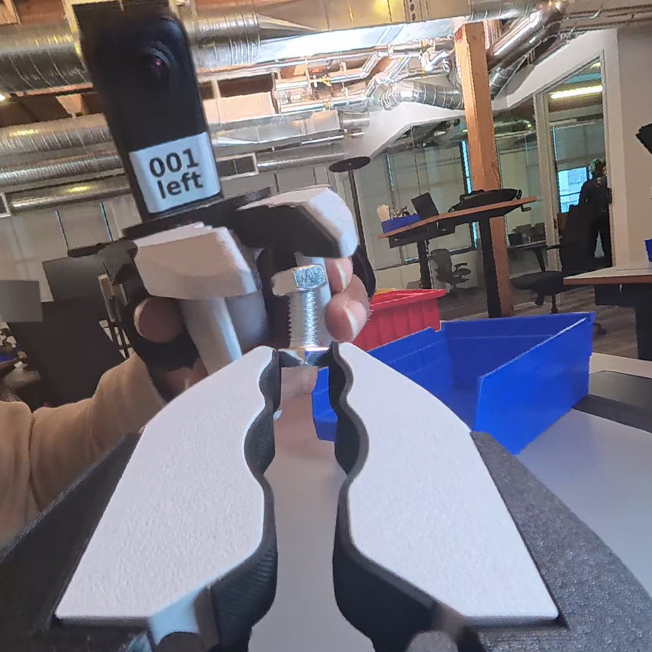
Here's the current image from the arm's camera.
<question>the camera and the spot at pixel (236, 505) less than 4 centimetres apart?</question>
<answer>no</answer>
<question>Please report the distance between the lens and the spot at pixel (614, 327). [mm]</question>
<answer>4175 millimetres</answer>
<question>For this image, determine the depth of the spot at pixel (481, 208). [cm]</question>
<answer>341.3 centimetres</answer>
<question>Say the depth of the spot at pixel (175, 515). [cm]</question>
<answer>7.3 centimetres</answer>
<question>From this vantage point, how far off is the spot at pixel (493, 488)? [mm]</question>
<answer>81 millimetres</answer>
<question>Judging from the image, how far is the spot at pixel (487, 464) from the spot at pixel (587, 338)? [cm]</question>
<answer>57.1 centimetres</answer>
